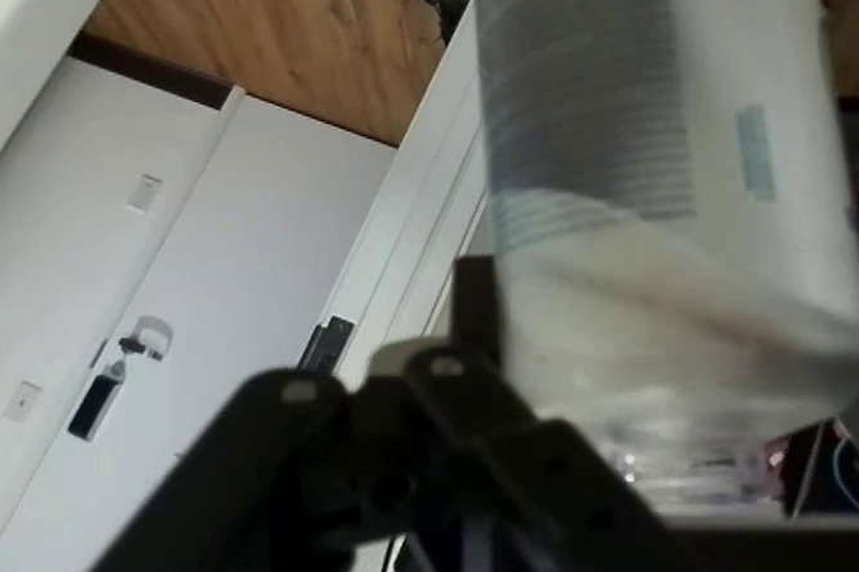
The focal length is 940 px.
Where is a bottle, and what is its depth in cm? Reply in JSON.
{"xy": [681, 275], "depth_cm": 13.4}
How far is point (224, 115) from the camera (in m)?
3.19
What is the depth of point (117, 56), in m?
3.35
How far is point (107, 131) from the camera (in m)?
3.20
